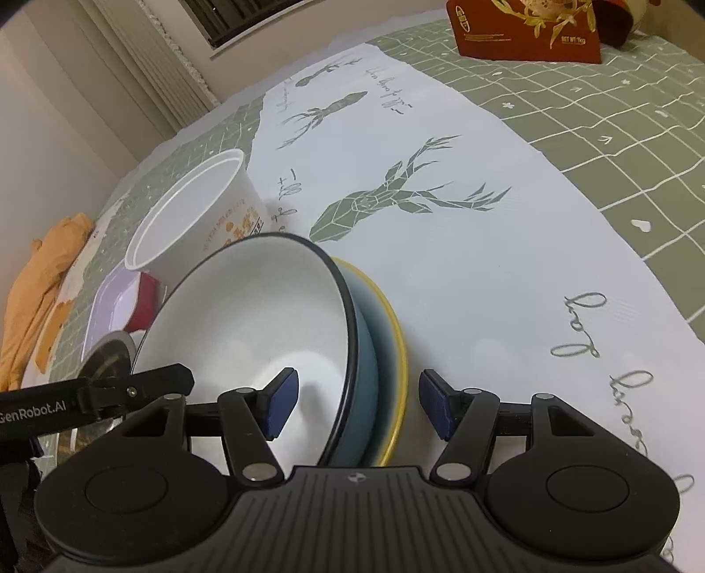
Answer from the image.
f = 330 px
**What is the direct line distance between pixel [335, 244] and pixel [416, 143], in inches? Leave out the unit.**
5.5

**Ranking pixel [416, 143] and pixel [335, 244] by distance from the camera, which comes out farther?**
pixel [416, 143]

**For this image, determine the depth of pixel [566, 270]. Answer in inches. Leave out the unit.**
6.4

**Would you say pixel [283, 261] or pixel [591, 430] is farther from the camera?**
pixel [283, 261]

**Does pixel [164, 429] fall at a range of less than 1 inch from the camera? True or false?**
false

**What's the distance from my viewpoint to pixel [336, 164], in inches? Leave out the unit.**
13.0

